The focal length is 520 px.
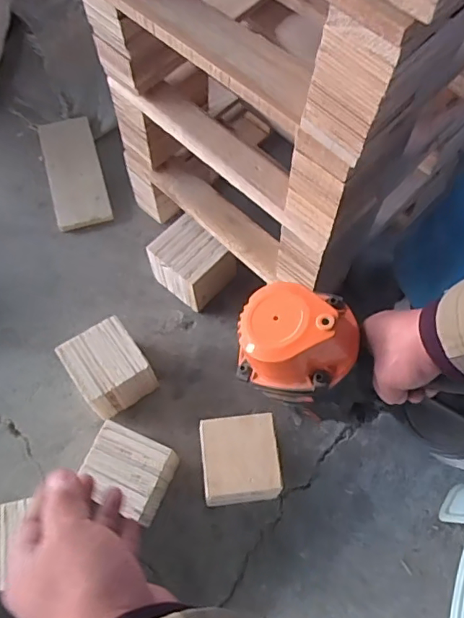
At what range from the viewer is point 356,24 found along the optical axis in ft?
1.103

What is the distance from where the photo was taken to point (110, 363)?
0.677 metres

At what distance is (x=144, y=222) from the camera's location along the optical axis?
0.881m

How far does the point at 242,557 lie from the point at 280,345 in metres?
0.353

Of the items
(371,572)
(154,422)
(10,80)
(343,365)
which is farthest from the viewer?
(10,80)

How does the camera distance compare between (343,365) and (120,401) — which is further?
(120,401)

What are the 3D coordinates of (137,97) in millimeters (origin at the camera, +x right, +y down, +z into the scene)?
(-113, -252, 632)

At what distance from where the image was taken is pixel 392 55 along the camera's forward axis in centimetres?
33.2

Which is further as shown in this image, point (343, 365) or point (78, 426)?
point (78, 426)

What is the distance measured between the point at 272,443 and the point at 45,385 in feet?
1.166

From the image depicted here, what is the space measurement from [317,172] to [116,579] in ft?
1.191

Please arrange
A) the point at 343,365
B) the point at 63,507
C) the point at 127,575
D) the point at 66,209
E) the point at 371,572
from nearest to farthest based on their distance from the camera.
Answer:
the point at 127,575 < the point at 63,507 < the point at 343,365 < the point at 371,572 < the point at 66,209

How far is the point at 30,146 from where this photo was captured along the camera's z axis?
942 mm

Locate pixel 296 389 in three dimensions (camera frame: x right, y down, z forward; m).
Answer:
(0.062, 0.076, 0.487)

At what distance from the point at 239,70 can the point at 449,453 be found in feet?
1.416

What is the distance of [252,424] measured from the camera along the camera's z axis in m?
0.646

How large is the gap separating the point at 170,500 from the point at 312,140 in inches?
19.06

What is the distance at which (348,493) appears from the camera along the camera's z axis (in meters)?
0.680

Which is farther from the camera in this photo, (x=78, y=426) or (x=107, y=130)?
(x=107, y=130)

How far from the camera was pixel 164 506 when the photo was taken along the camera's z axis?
0.676 m

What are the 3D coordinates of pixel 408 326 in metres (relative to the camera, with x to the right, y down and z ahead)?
(0.155, 0.015, 0.452)

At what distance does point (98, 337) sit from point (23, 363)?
167mm

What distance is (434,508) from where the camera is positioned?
0.679 meters
